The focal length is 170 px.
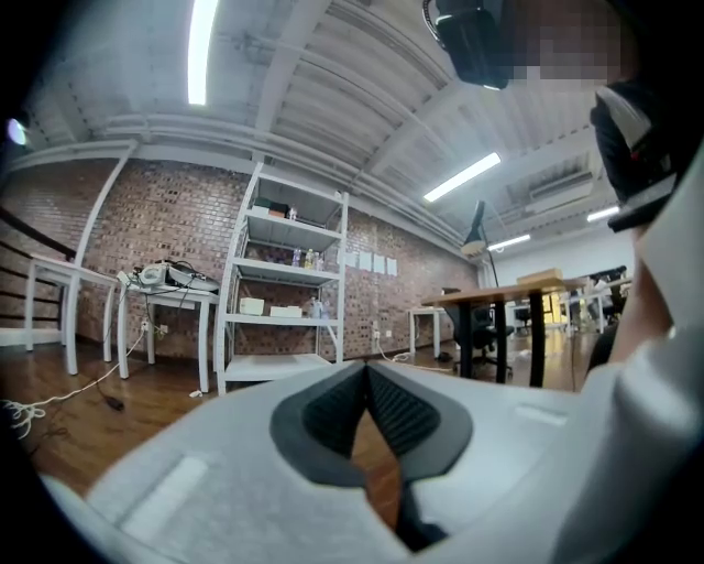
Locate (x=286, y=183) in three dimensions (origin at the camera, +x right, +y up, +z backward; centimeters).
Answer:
(-63.0, 92.6, -137.1)

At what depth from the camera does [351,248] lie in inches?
97.61

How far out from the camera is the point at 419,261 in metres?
3.299

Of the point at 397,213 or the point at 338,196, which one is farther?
the point at 397,213

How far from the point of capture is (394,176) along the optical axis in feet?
8.383

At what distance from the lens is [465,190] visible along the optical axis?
2.545m

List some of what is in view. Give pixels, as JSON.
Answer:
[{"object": "brick wall", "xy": [166, 232]}]

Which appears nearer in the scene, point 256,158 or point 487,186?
point 256,158

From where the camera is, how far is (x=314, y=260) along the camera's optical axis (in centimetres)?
151.1

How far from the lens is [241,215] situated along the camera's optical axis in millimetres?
1147

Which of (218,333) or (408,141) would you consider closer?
(218,333)

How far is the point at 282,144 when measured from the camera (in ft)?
5.509

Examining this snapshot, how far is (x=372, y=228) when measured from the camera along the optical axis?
2.783 metres

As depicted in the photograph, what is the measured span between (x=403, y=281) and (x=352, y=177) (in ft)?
6.376

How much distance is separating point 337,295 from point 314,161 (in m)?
1.867

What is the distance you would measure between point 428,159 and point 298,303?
2.824 m

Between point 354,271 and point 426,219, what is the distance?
2.123 m

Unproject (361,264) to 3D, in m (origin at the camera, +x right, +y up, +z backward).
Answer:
(0.121, 0.253, -2.513)
